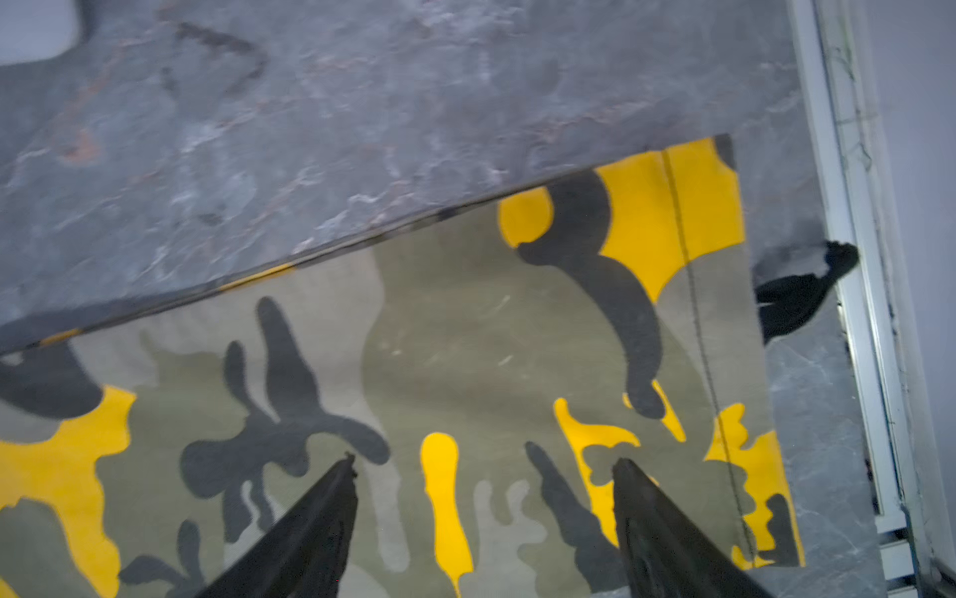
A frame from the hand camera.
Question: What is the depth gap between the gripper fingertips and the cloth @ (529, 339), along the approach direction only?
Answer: 7.0 cm

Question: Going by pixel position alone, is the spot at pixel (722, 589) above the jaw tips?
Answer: Nope

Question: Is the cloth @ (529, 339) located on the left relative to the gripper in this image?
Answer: Nope

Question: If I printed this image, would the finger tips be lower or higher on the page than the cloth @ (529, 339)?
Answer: Lower

